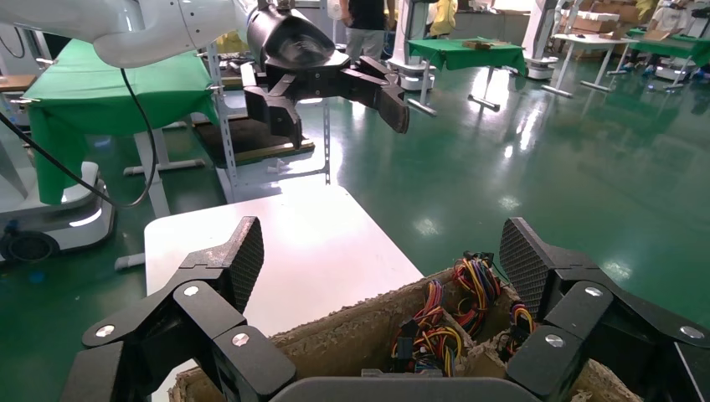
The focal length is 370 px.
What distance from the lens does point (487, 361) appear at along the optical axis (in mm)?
385

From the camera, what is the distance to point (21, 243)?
4.863 feet

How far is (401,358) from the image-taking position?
1.284ft

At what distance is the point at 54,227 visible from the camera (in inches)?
59.32

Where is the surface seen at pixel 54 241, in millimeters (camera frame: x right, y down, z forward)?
(-1272, 153, 1516)

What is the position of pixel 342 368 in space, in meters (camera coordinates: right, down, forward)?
(-0.018, 0.190, 0.424)

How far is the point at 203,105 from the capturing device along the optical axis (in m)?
1.323

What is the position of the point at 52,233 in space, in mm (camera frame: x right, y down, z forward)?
(-1270, 117, 1505)

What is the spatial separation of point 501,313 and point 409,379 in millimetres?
411

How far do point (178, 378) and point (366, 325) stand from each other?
0.195 metres

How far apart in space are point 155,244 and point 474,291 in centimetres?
73.9

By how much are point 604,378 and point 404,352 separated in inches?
7.64

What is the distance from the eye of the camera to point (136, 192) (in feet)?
6.581

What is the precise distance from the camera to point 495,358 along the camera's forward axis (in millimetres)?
381

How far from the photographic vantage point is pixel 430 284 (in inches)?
16.63

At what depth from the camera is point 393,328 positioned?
0.437 m
